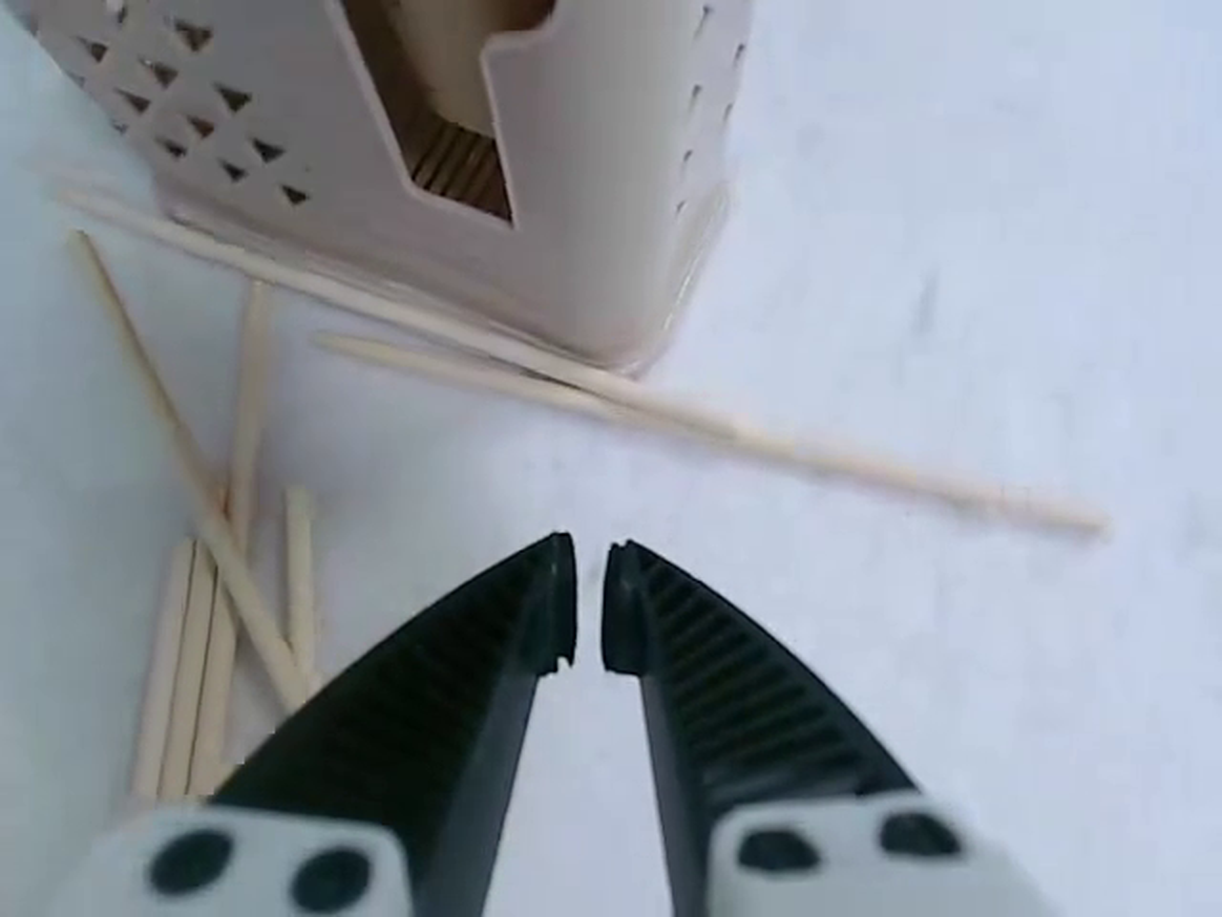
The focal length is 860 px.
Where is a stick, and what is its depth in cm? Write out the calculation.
Location: (965, 495)
Endpoints: (316, 341), (1104, 525)
Span in the image = sqrt((1104 - 316)^2 + (525 - 341)^2) = 809 px
Real span: about 19.7 cm
Depth = focal length * real span / span in the image = 860 * 19.7 / 809 = 20.9 cm
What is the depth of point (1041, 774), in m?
0.187
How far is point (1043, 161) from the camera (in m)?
0.240
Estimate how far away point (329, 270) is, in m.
0.218
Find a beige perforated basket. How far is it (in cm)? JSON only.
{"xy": [506, 157], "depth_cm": 13.9}
